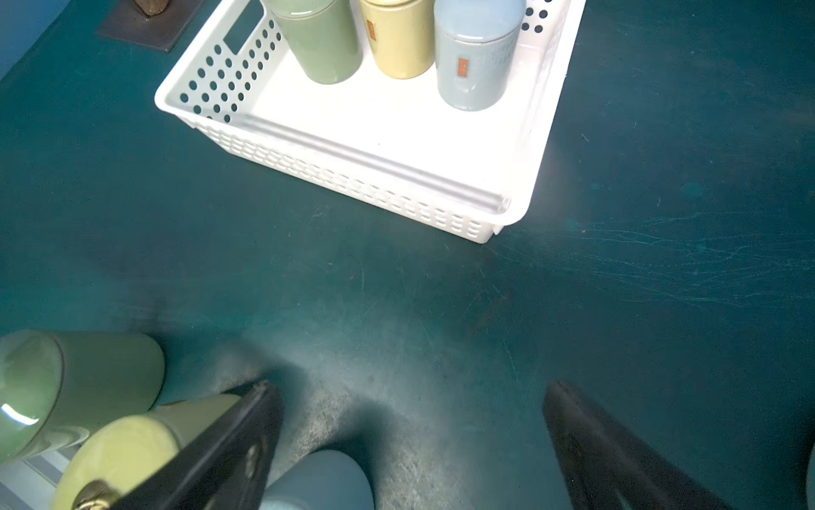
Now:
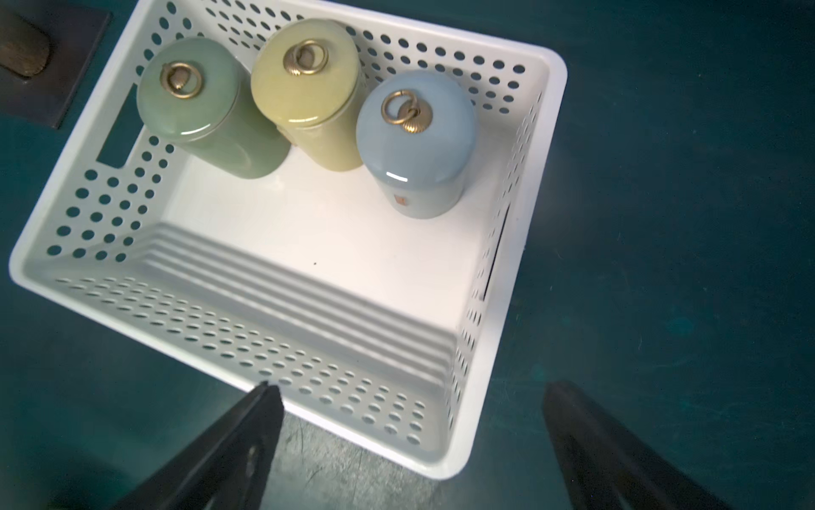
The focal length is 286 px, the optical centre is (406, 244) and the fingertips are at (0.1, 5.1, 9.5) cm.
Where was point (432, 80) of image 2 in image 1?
out of view
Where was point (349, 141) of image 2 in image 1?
[418, 36]
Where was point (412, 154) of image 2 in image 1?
[479, 11]
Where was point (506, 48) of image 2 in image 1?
out of view
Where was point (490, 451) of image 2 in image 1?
[531, 286]
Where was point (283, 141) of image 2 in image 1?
[357, 54]
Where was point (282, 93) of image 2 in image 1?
out of view
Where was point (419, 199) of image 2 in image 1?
[479, 60]
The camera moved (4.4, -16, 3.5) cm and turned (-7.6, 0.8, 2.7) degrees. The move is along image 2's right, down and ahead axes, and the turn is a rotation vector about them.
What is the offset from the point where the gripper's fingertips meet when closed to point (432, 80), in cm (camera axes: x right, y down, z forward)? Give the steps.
Match in image 1: out of view, so can't triangulate
Depth by eye ≈ 18.0 cm
Right of the camera ≈ 1.6 cm
Down from the camera ≈ -9.6 cm
Offset = (right, down, depth) - fingertips = (1.6, -9.6, 18.0) - (0.1, 5.1, 9.5) = (1.5, -14.7, 8.5) cm
Between the fingers? no
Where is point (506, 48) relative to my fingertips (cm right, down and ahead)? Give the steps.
Match in image 1: out of view, so can't triangulate
Depth by eye ≈ 19.2 cm
Right of the camera ≈ 6.7 cm
Down from the camera ≈ -12.3 cm
Offset = (right, down, depth) - fingertips = (6.7, -12.3, 19.2) - (0.1, 5.1, 9.5) = (6.6, -17.4, 9.7) cm
Between the fingers? no
